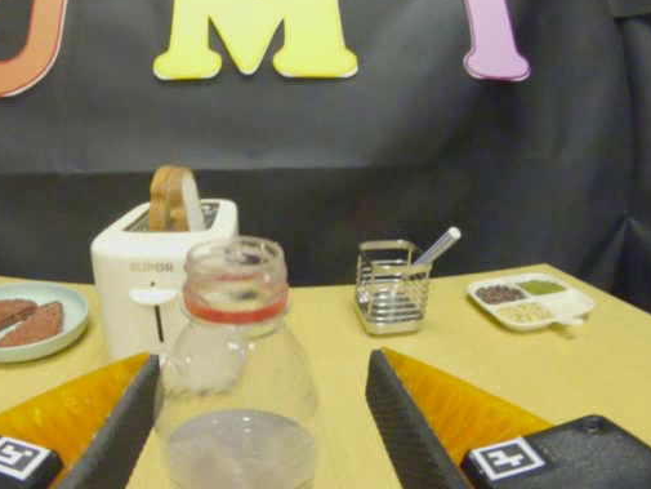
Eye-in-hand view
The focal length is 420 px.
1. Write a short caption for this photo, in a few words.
Gripper and clear bottle at a table
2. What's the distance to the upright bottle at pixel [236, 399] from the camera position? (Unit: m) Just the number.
0.123
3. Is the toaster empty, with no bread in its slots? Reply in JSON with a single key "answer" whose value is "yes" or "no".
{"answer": "no"}
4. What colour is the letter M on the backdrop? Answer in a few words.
Yellow
